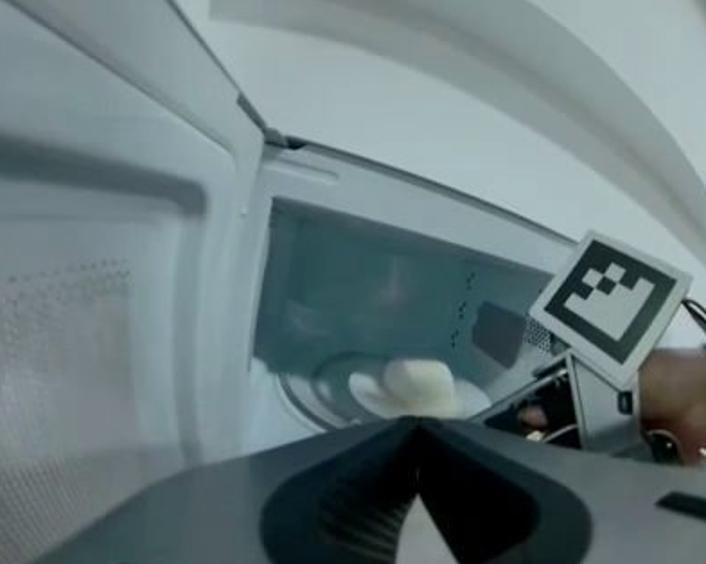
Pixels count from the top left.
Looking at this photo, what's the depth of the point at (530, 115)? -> 477 millimetres
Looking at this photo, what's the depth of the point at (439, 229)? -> 157 millimetres
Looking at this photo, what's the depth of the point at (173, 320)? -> 101 millimetres
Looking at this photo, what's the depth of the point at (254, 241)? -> 150 millimetres
